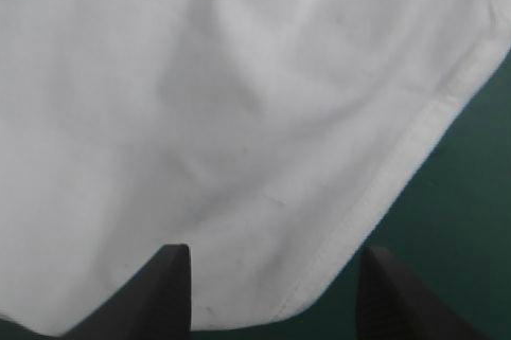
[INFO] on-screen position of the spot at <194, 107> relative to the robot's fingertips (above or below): above
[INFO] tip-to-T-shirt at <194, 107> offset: 2.6 centimetres to the left, 2.3 centimetres up and 6.6 centimetres forward
